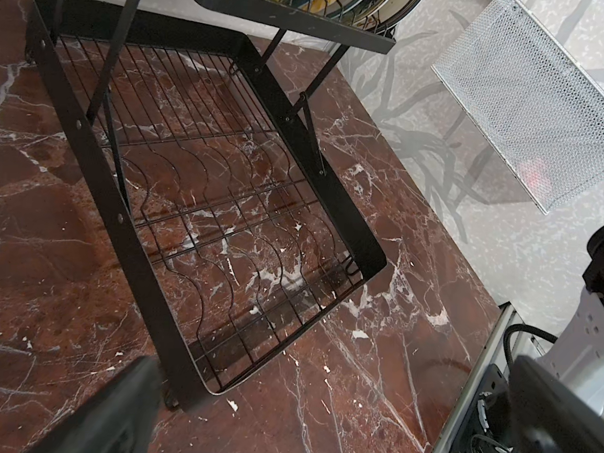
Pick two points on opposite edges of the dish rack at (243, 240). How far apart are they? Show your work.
Physical size: about 32.9 cm
Edges: (77, 161), (388, 35)
Size in pixels = sqrt((388 - 77)^2 + (161 - 35)^2) = 336 px
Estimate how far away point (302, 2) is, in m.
0.28
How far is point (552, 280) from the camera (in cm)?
73.1
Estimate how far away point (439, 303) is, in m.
0.62
